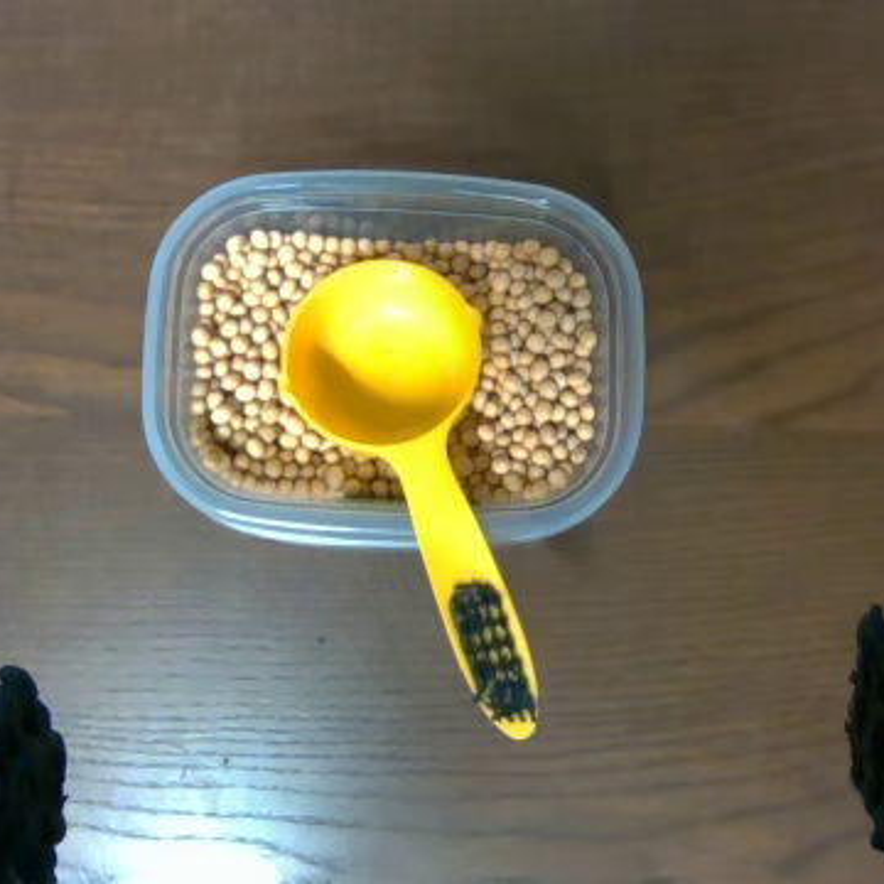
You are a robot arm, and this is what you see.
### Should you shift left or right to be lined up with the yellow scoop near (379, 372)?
Left.

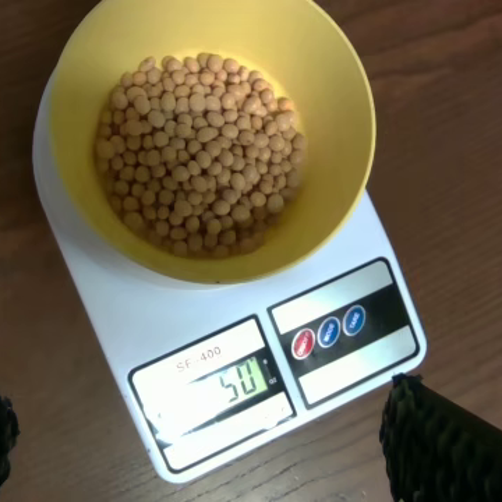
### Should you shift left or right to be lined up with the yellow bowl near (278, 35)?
Right.

